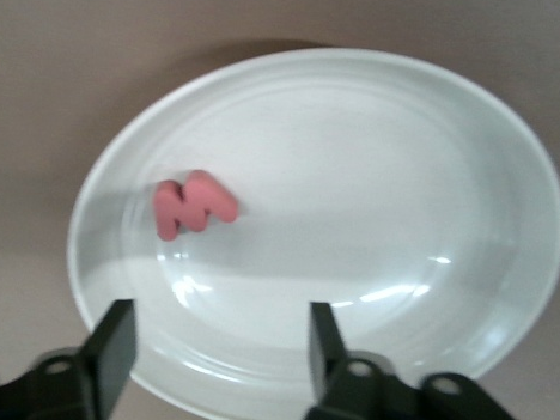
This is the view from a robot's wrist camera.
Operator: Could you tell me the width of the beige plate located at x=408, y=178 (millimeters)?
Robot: 191 mm.
